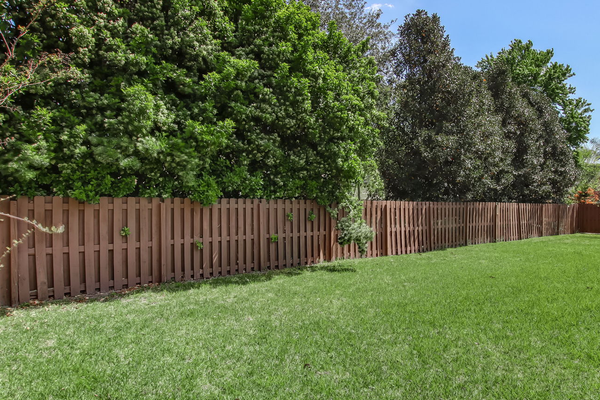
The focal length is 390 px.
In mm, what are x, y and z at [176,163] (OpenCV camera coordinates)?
(-1822, -560, 6466)

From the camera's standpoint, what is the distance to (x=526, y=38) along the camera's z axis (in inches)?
939

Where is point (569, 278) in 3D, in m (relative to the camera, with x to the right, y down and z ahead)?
(4.65, 1.35, 6.11)

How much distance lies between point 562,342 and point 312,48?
21.9 ft

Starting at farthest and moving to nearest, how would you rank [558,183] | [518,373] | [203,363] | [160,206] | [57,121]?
[558,183]
[160,206]
[57,121]
[203,363]
[518,373]

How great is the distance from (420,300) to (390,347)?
72.1 inches

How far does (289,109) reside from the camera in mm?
7366

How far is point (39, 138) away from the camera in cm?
553

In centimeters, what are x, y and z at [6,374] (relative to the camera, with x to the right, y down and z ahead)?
(-217, 133, 337)

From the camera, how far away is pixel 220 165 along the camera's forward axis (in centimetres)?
727

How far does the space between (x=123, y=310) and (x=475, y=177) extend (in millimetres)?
11631

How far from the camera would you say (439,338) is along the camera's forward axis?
11.7 feet

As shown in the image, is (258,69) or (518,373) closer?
(518,373)

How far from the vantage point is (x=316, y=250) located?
28.3ft

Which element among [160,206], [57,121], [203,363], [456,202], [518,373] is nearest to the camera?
[518,373]

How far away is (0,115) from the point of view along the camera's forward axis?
5.26 m

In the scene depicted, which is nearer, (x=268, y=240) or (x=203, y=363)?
(x=203, y=363)

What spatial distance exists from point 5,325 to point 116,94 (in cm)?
322

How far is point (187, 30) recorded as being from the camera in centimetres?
677

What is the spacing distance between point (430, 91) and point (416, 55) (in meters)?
1.49

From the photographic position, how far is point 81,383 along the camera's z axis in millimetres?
3088

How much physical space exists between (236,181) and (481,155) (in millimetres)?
9932

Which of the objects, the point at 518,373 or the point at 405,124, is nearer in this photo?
the point at 518,373
